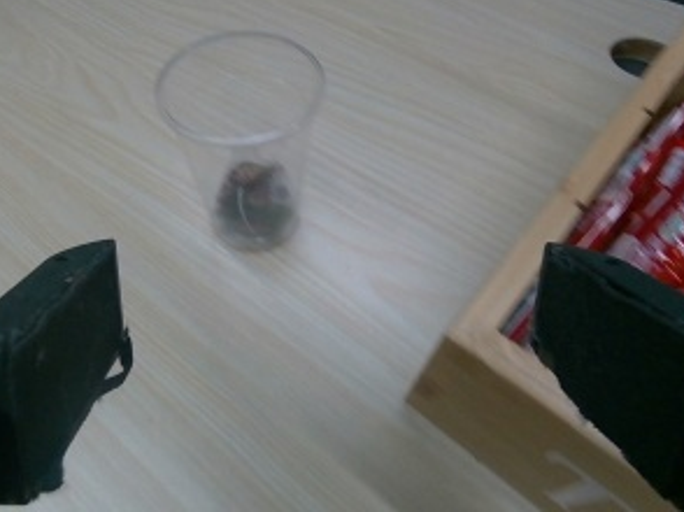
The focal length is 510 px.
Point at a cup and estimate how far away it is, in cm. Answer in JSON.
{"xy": [243, 82], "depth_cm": 24.0}
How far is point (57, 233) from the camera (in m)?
0.282
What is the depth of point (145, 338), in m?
0.244
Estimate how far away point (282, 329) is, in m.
0.246
